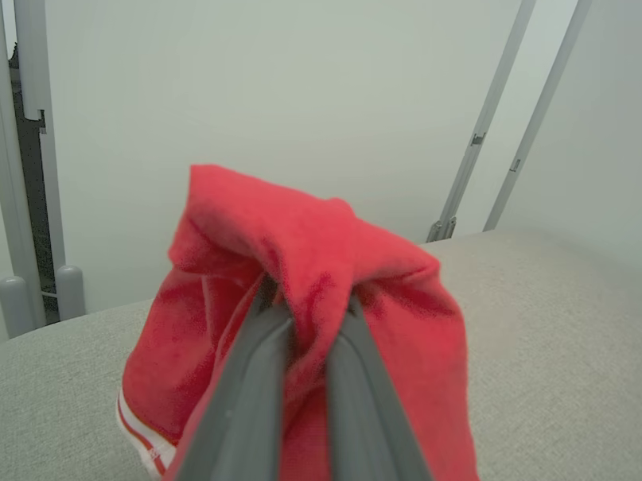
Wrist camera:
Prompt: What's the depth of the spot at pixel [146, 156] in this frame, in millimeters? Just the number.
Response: 626

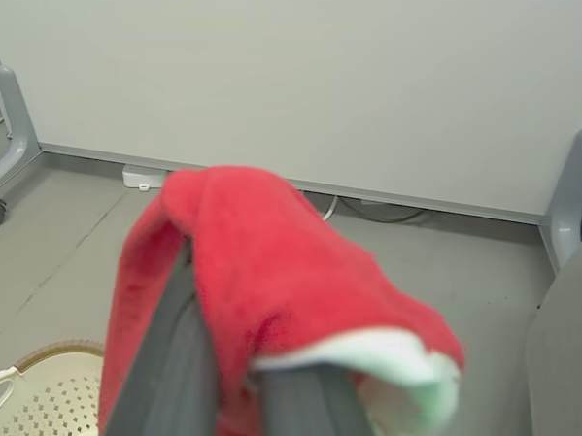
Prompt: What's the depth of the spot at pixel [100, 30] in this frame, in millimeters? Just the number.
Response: 715

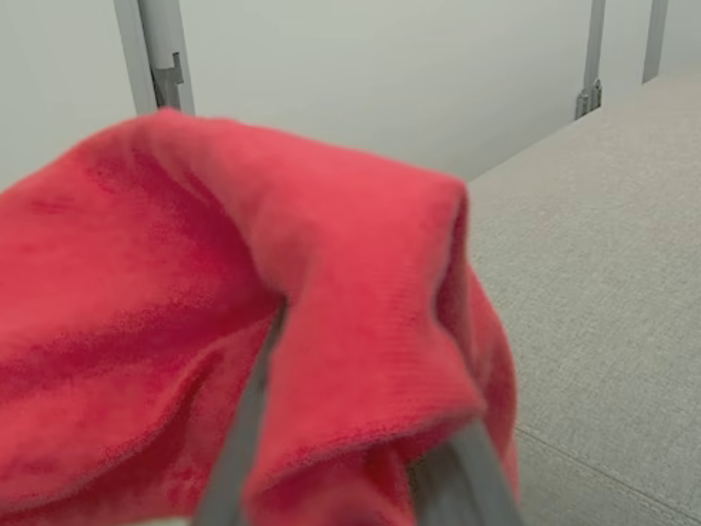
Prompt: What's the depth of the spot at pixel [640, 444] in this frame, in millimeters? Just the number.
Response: 423

